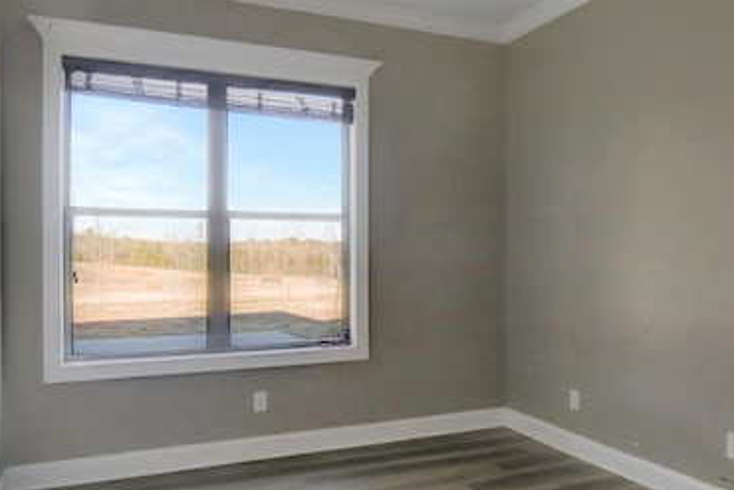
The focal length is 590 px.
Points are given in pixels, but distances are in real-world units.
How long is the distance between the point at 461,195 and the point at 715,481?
2.26 m

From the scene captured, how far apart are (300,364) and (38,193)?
1.80 meters

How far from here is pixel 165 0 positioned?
11.2 feet

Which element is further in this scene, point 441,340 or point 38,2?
point 441,340

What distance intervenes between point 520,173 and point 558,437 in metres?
1.81

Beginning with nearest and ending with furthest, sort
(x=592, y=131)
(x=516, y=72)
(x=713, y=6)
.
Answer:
1. (x=713, y=6)
2. (x=592, y=131)
3. (x=516, y=72)

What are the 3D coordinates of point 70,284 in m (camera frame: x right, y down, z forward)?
(-1.67, 0.22, 3.32)

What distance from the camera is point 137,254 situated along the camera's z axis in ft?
11.4

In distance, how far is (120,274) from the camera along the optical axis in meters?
3.45

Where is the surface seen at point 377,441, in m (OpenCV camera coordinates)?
(0.07, 1.30, 3.94)

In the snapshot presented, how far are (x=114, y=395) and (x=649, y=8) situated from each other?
12.1 feet

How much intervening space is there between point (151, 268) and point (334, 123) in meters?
1.50

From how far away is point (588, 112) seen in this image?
3.64 m

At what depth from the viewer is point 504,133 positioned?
4355 mm

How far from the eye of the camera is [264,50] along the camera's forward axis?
3.62m

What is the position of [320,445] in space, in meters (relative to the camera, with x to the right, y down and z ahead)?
(-0.30, 1.28, 3.80)

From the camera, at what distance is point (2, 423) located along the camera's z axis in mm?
3127

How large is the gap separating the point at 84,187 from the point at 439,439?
9.03 ft

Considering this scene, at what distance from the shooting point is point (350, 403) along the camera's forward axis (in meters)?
3.91

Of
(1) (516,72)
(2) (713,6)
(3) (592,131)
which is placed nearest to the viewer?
(2) (713,6)

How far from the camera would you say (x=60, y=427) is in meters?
3.24

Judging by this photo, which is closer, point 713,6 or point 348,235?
point 713,6
